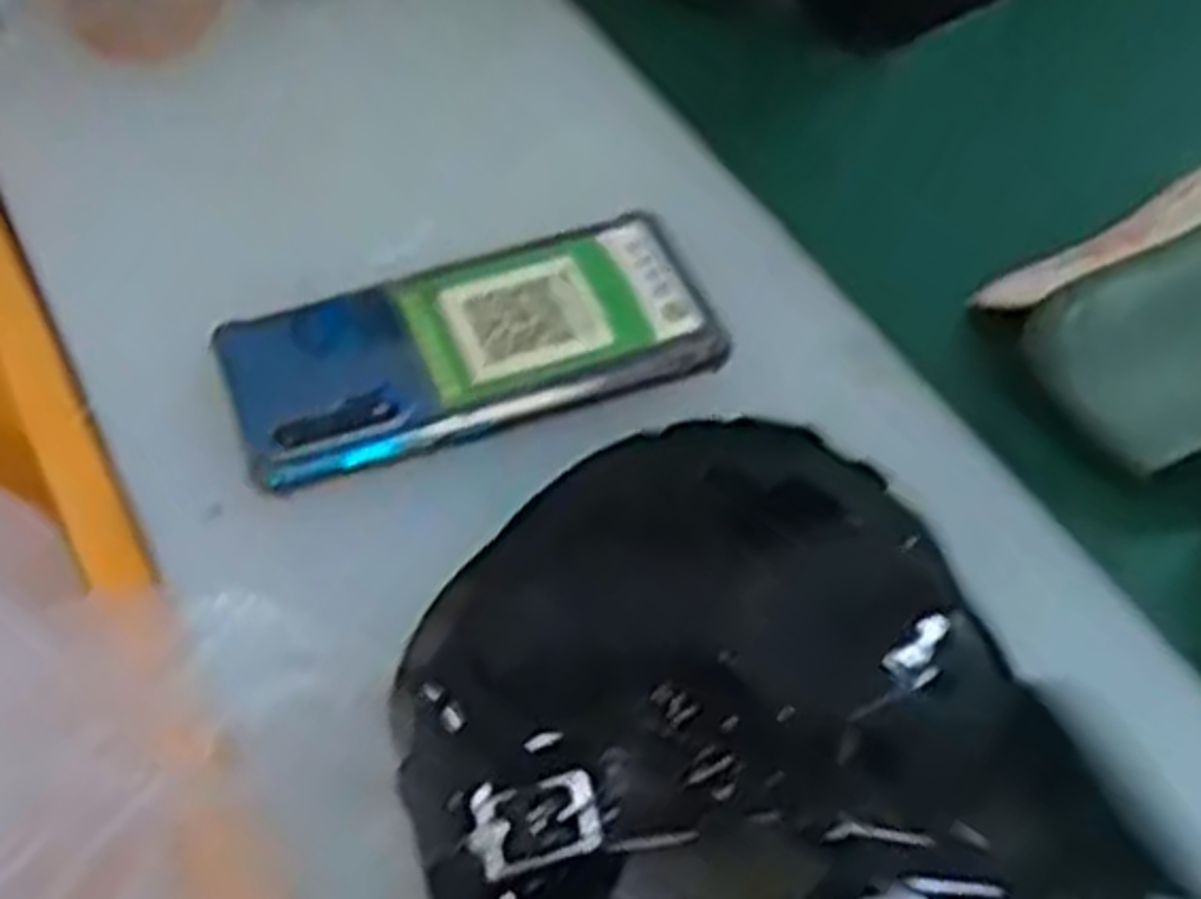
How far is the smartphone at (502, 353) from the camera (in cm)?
47.2
